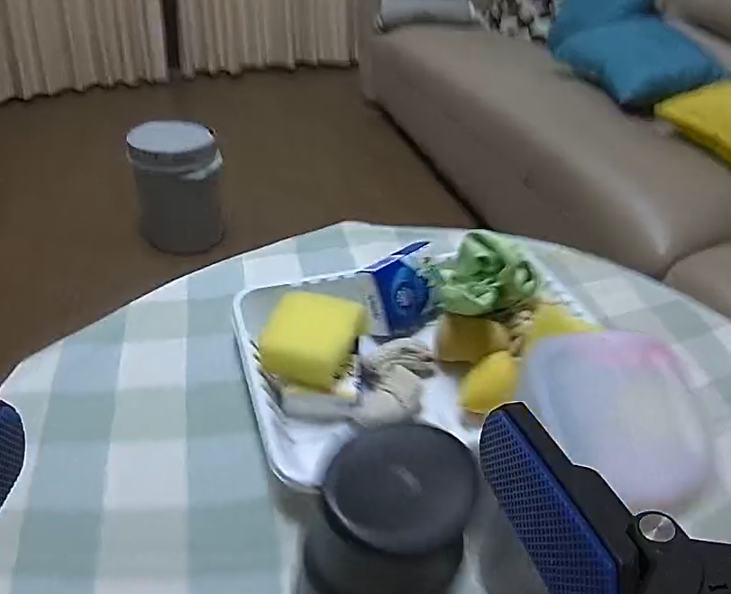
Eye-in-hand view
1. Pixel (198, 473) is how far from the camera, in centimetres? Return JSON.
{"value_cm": 33.3}
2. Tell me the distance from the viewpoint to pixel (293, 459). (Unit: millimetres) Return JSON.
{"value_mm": 340}
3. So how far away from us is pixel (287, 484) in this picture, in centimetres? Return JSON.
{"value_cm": 30.2}
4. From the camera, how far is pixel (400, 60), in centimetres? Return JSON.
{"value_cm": 174.4}
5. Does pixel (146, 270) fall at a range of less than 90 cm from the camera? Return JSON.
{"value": false}
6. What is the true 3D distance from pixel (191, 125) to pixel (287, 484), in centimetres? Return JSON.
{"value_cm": 115.4}
